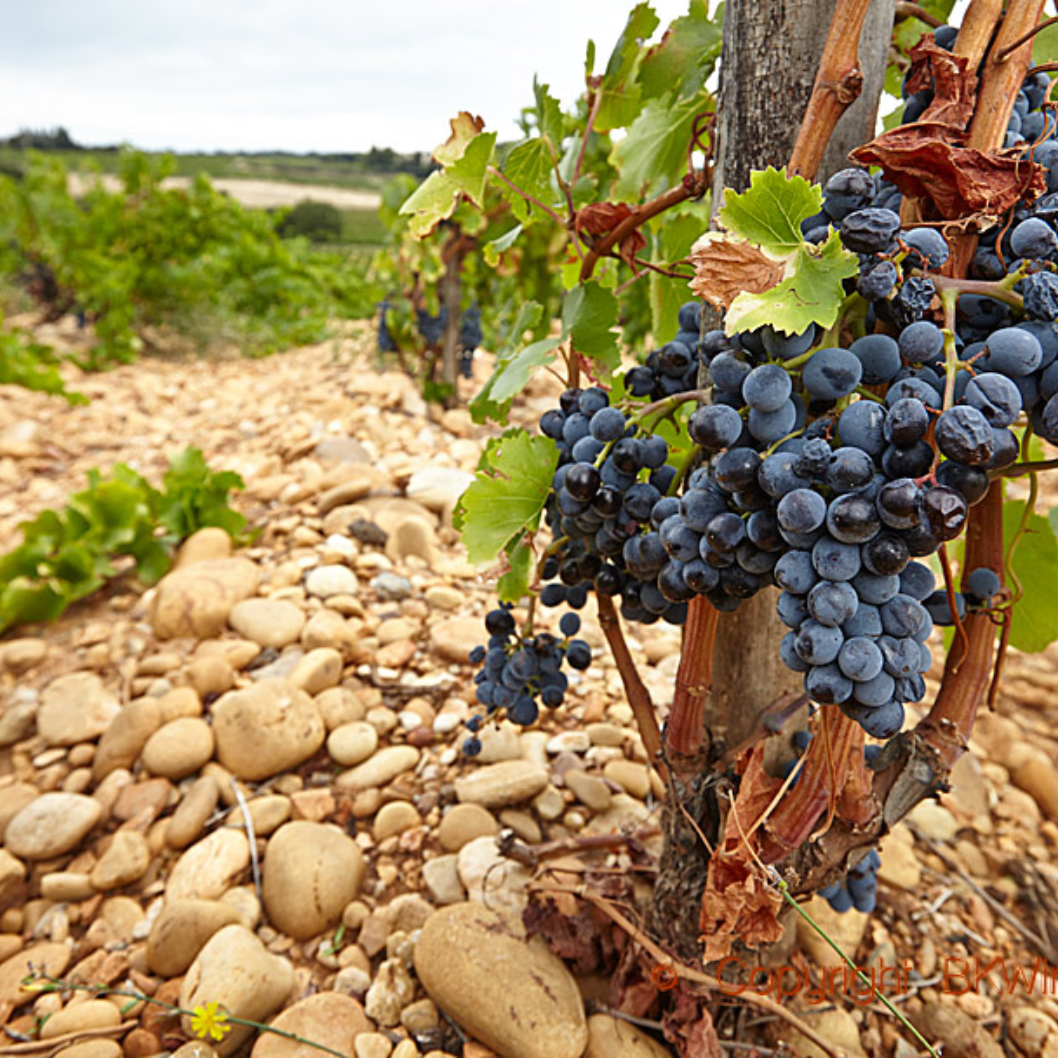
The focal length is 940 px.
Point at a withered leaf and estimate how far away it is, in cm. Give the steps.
Location: (738, 872)
Edges: (724, 957), (756, 745)
Apparent size = sqrt((756 - 724)^2 + (957 - 745)^2) = 214 px
Real size: about 8.2 cm
Depth = focal length * real size / apparent size = 940 * 8.2 / 214 = 36.0 cm
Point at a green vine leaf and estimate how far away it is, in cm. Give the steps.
Location: (1036, 582)
Edges: (1022, 502), (1043, 649)
Apparent size = sqrt((1043 - 1022)^2 + (649 - 502)^2) = 148 px
Real size: about 6.6 cm
Depth = focal length * real size / apparent size = 940 * 6.6 / 148 = 41.9 cm
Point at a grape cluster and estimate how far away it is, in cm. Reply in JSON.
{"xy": [961, 413], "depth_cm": 25.7}
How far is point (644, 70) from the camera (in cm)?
44.9
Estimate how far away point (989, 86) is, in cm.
29.9
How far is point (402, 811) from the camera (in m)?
0.58
